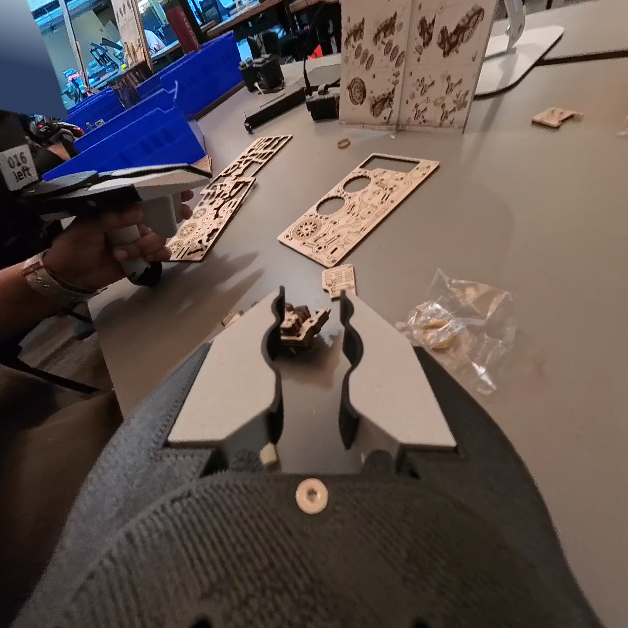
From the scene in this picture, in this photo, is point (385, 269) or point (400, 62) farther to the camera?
point (400, 62)

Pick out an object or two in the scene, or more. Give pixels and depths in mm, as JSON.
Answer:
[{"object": "partly built wooden model", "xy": [301, 328], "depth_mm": 184}]

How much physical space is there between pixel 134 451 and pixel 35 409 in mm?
280

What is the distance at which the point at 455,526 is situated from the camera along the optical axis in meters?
0.046

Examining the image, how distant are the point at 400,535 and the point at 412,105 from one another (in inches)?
16.08

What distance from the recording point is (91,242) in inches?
10.50

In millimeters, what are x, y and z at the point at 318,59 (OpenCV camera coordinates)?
(12, -657, 680)

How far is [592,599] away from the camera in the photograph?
98 millimetres

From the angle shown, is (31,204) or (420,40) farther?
(420,40)

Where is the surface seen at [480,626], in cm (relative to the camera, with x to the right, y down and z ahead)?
(2.3, 4.3, 3.7)

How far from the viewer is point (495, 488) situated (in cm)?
5.5

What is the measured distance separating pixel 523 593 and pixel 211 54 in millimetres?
1097

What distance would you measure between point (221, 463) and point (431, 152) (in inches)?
13.60

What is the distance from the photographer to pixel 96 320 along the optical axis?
333 mm

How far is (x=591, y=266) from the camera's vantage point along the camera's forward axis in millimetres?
165

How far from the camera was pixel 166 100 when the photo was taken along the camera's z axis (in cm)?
59.9

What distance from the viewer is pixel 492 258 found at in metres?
0.192

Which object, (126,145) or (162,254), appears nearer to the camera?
(162,254)
